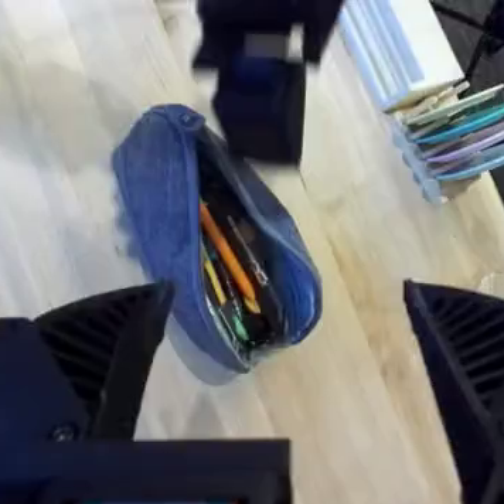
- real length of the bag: 22.4 cm
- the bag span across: 12.1 cm
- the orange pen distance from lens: 43.7 cm
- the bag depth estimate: 38.4 cm
